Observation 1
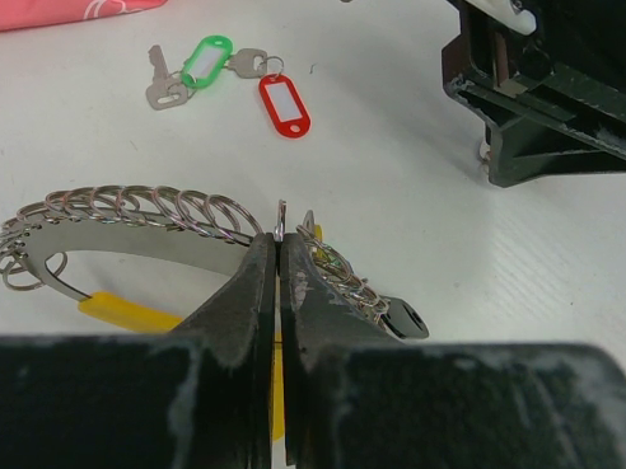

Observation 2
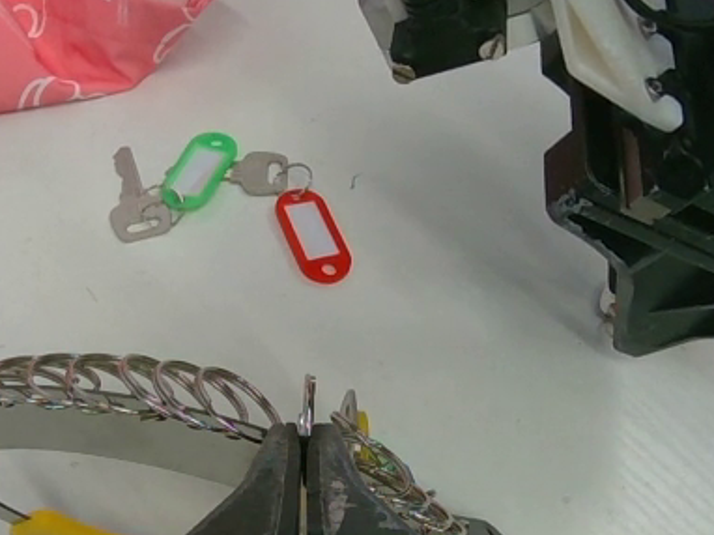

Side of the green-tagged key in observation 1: left.
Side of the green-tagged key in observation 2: left.
